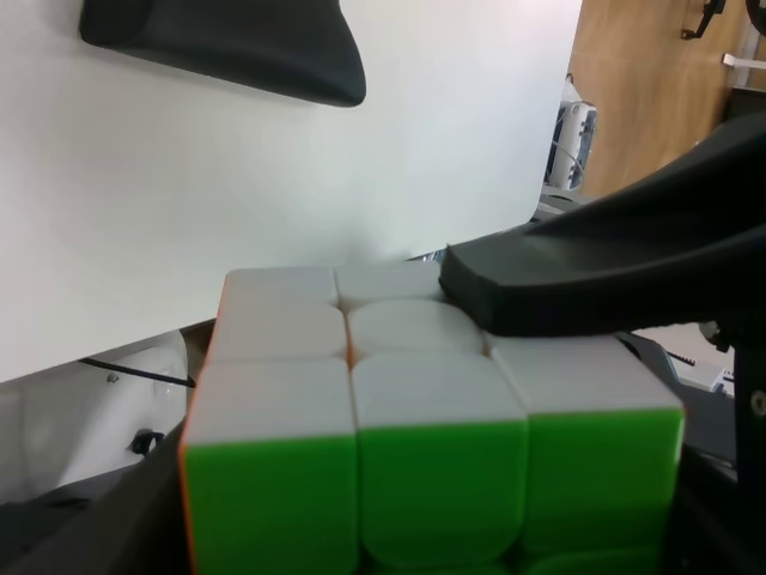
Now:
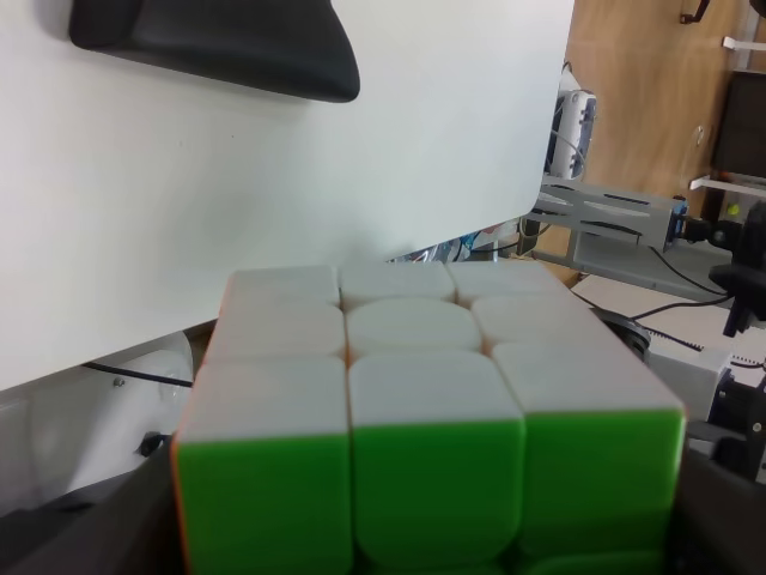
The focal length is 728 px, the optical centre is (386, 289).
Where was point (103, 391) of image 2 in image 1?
[97, 387]
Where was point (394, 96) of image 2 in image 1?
[398, 102]
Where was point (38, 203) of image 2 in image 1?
[42, 197]
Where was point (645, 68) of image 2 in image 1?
[645, 82]
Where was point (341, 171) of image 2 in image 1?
[344, 175]
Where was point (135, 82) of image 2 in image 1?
[143, 80]
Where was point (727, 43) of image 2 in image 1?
[727, 60]
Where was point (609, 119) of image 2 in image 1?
[608, 131]
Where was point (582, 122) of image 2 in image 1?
[582, 134]
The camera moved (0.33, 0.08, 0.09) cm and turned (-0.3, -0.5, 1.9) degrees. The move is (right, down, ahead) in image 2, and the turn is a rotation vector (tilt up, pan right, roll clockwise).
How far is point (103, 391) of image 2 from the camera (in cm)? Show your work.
Match in image 1: (97, 387)
Lens distortion: small
Without the rotation = (97, 387) rotated by (0.3, 0.5, -1.9) degrees = (108, 392)
Parallax in x = 108 - 103 = 5 px, too small to triangulate
Estimated depth: about 55.5 cm
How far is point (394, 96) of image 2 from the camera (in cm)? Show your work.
Match in image 1: (398, 102)
Lens distortion: small
Without the rotation = (398, 102) rotated by (0.3, 0.5, -1.9) degrees = (398, 98)
Parallax in x = 398 - 394 = 4 px, too small to triangulate
Estimated depth: about 54.6 cm
